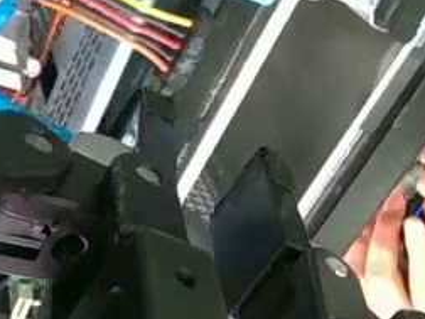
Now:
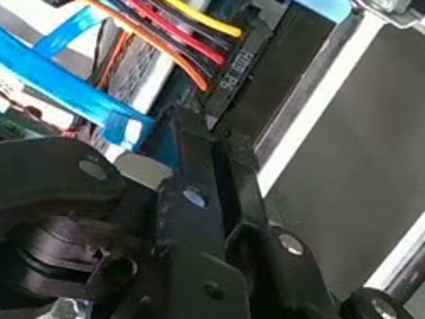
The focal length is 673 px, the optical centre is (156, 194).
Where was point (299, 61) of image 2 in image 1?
[235, 34]
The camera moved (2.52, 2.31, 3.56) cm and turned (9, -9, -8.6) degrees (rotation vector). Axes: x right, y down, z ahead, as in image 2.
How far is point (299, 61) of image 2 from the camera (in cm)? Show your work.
Match in image 1: (235, 34)
Lens distortion: small
With the camera's turn undone = (235, 34) rotated by (-9, 9, 8.6) degrees = (357, 161)
Disparity in y = 161 - 61 = 100 px
Pixels from centre = 161 - 194 = -33 px
Depth = (focal length * move down - pixels from centre * move ahead) / disparity = (673 * 2.31 - (-33) * 3.56) / 100 = (1554.63 - (-117.48)) / 100 = 1672.11 / 100 = 16.7 cm
